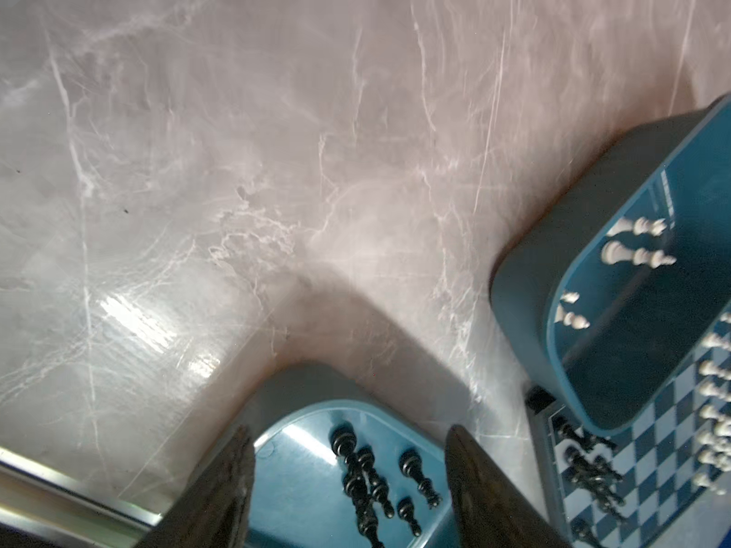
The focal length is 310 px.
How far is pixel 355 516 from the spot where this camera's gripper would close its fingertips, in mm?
210

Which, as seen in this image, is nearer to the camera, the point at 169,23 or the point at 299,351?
the point at 169,23

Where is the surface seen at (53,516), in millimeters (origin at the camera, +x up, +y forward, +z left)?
(-134, 174, 184)

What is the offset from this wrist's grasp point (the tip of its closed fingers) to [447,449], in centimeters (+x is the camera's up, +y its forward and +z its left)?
(-0.1, 0.1, -3.0)

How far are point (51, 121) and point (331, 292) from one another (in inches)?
6.55

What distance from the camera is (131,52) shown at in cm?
14.6

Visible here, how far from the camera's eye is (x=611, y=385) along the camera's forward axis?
281 millimetres

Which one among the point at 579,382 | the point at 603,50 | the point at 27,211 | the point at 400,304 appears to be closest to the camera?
the point at 27,211

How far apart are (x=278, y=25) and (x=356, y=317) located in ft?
0.57

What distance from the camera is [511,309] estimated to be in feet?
0.77

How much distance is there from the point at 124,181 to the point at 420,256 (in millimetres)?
187

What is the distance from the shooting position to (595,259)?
0.30 metres

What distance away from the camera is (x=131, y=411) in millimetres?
179

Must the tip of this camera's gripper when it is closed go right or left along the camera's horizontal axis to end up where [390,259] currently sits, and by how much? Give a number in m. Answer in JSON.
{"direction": "right", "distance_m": 0.023}

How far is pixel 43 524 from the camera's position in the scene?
173 mm

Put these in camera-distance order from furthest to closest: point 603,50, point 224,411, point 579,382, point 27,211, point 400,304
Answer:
point 579,382, point 603,50, point 400,304, point 224,411, point 27,211

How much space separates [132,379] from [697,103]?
53.1 cm

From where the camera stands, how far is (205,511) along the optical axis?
0.208ft

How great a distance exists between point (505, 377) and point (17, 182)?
0.36 m

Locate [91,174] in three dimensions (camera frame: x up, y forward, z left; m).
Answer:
(0.048, 0.150, 0.140)

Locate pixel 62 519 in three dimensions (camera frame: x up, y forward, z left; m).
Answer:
(-0.137, 0.176, 0.180)

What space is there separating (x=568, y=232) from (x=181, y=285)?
0.838ft

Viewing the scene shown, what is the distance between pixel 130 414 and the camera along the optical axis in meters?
0.18

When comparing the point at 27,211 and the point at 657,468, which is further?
the point at 657,468

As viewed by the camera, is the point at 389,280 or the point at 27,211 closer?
the point at 27,211

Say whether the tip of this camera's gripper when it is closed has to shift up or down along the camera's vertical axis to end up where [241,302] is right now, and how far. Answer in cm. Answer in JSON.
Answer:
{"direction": "up", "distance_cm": 3.2}

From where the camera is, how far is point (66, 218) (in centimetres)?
14.9
